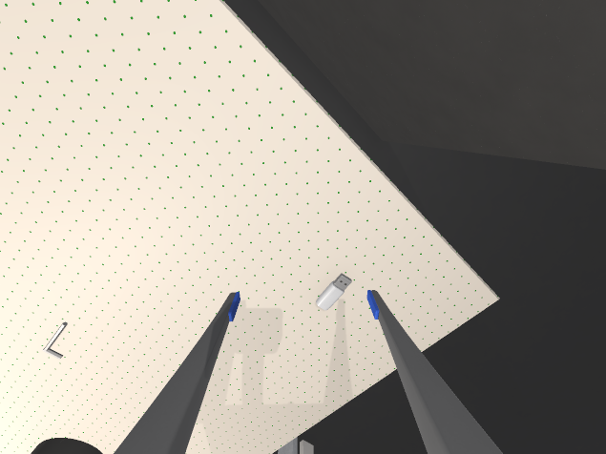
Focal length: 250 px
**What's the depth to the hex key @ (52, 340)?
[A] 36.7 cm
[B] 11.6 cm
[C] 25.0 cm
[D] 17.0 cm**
C

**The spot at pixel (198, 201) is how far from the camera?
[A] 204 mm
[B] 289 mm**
A

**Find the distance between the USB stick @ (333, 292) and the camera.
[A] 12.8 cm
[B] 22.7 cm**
B

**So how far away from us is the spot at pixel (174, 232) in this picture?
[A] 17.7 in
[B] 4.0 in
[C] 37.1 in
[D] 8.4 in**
D

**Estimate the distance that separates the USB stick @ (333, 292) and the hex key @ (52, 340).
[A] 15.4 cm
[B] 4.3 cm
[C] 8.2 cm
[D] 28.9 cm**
D

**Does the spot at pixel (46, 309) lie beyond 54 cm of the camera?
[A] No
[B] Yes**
A

